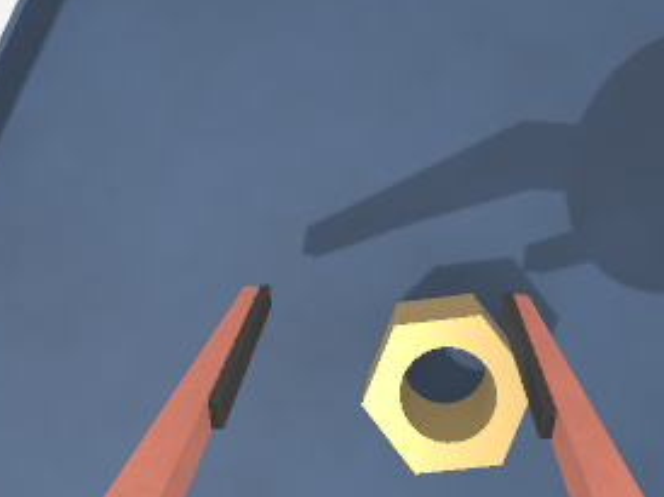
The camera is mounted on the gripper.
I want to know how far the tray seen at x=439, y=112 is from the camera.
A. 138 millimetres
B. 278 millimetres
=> A.
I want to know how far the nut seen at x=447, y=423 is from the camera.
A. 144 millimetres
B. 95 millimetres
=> A.
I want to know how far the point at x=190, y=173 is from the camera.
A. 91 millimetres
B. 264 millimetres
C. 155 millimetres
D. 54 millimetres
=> C.
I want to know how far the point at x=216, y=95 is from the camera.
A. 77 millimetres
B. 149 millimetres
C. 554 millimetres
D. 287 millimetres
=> B.
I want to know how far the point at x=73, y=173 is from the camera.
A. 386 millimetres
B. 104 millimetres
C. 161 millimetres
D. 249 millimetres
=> C.
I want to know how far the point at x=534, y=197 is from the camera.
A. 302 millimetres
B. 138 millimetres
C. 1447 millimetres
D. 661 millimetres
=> B.
